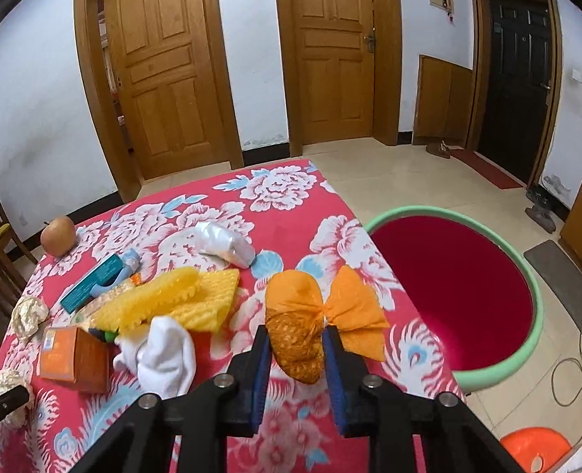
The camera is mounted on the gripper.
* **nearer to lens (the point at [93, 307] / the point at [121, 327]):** The point at [121, 327]
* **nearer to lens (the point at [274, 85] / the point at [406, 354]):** The point at [406, 354]
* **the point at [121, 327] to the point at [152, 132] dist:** 6.8 feet
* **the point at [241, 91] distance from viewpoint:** 4.9 feet
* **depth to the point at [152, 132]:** 5.6 feet
